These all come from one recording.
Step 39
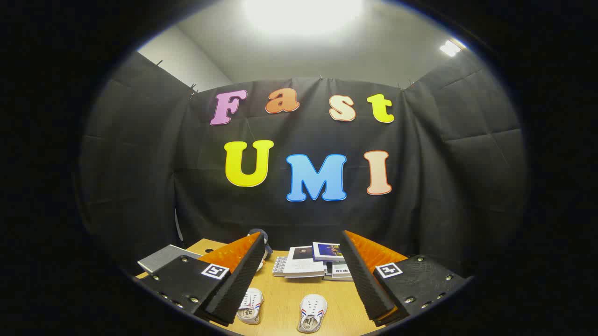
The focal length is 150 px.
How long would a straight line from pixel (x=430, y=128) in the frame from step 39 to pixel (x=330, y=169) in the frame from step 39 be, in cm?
It's about 72.9 cm.
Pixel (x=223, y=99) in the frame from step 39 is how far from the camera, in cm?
That's 97.9 cm.
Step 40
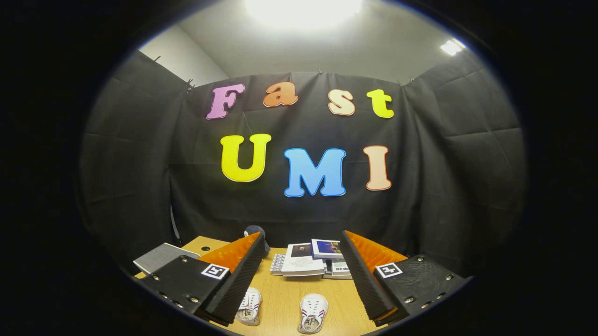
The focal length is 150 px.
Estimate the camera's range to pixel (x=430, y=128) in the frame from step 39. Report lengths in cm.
I'd say 66.5 cm.
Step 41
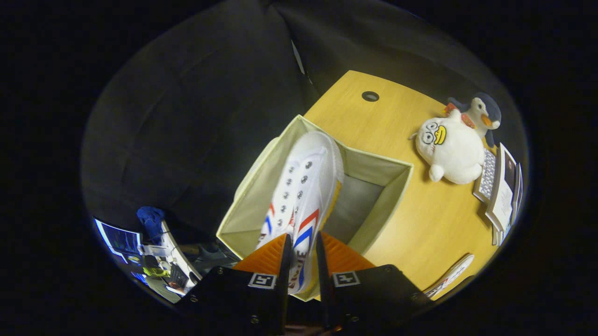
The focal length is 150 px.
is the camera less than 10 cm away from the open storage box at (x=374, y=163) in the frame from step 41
No
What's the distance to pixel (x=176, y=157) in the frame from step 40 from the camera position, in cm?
Estimated at 89.5 cm.
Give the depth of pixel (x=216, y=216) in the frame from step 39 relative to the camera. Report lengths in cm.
Close to 89.2 cm.
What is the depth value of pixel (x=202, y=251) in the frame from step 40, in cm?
63.5 cm from the camera.
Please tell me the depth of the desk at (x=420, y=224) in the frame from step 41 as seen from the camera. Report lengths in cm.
It's 26.0 cm away.
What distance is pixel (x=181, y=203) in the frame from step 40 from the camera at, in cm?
Roughly 87.7 cm.
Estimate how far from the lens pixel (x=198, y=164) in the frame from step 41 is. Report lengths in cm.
I'd say 62.8 cm.
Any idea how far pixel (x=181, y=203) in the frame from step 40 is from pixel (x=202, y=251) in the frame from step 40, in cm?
Straight line: 49.6 cm.
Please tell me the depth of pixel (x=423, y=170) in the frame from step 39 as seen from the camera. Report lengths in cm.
Looks like 70.7 cm.
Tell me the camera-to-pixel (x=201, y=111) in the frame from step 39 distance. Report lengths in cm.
Close to 97.7 cm.
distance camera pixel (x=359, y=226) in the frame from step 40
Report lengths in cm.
Maybe 81.4 cm.
